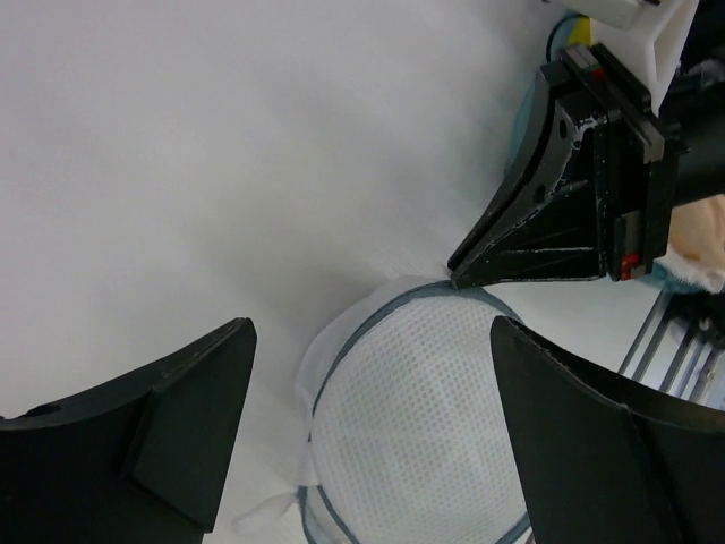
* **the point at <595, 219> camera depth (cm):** 20.5
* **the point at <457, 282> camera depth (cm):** 25.5
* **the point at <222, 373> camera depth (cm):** 11.9
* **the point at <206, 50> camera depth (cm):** 43.1
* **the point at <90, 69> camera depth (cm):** 40.5
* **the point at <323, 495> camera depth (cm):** 24.9
